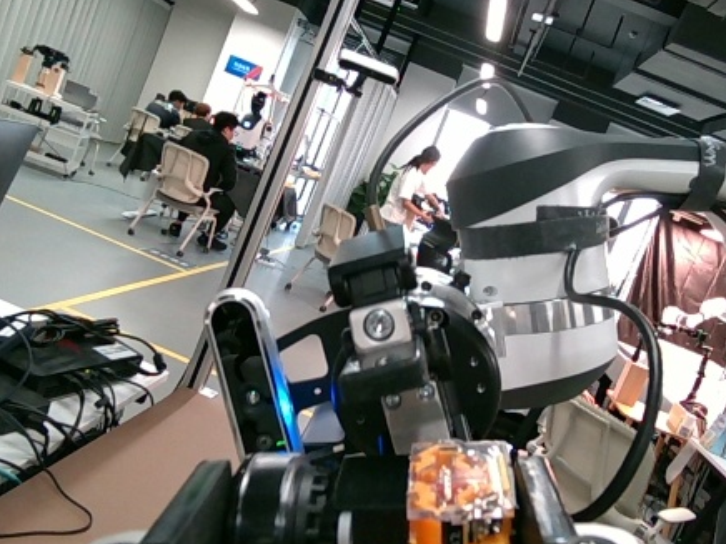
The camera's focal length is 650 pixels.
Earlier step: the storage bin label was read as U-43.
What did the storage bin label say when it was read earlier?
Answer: U-43
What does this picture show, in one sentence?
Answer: A tilted view past a gripper holding an orange object shows a white and black robot arm, with people working in the room behind it.
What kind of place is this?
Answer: An indoor robotics lab or workshop
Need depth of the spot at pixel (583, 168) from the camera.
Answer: Roughly 15.8 inches from the viewpoint.
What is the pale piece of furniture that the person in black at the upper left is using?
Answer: It is a beige office chair.
